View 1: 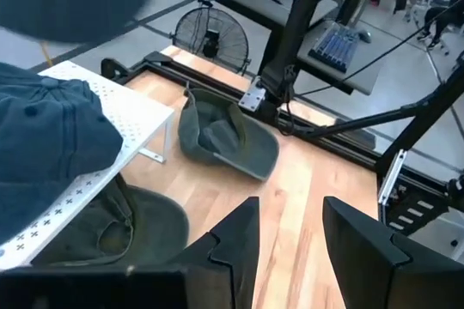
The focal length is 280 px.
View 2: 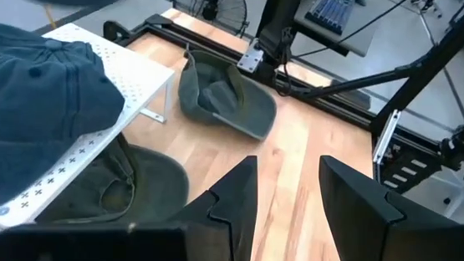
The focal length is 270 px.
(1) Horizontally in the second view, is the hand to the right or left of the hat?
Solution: right
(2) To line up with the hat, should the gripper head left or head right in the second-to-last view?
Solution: left
